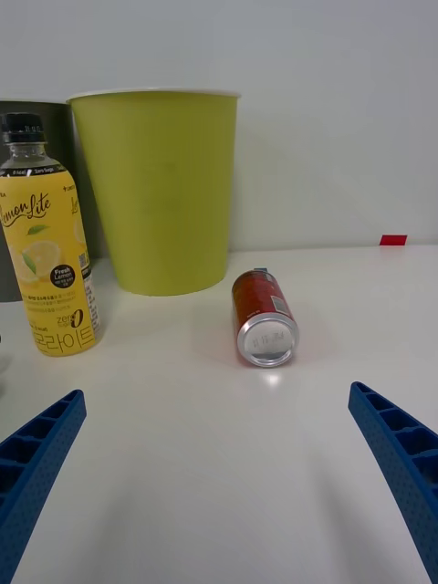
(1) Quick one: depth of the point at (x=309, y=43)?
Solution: About 488 millimeters.
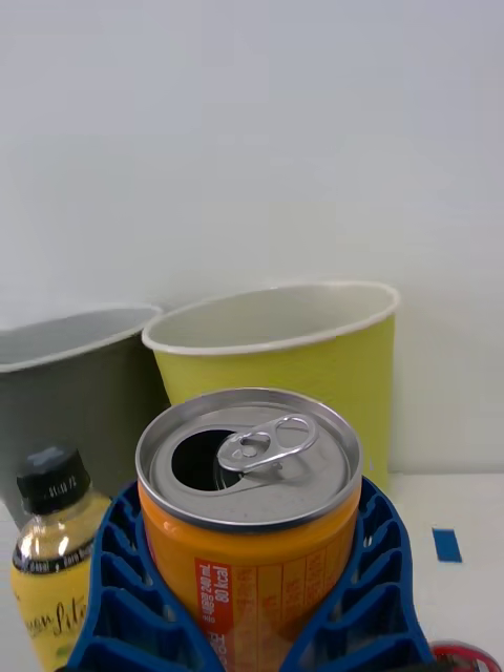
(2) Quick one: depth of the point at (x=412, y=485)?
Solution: About 443 millimeters.
